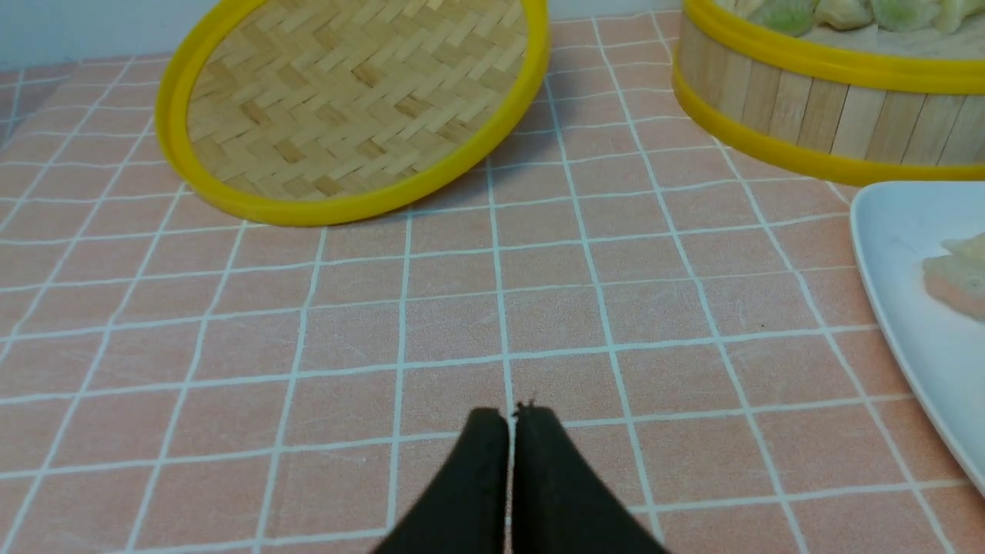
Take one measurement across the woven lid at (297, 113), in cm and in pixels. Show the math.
Actual size ≈ 23.9 cm
Endpoints: (156, 113), (525, 113)
Apparent size = 525 − 156 = 369 px
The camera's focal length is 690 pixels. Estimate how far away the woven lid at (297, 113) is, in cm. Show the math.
Distance = focal length × actual size ÷ apparent size = 690 × 23.9 ÷ 369 = 44.7 cm
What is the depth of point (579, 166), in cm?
42.3
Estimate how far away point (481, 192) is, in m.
0.407
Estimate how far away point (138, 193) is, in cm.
42.6
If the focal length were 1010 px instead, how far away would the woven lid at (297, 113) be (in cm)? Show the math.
Distance = focal length × actual size ÷ apparent size = 1010 × 23.9 ÷ 369 = 65.4 cm
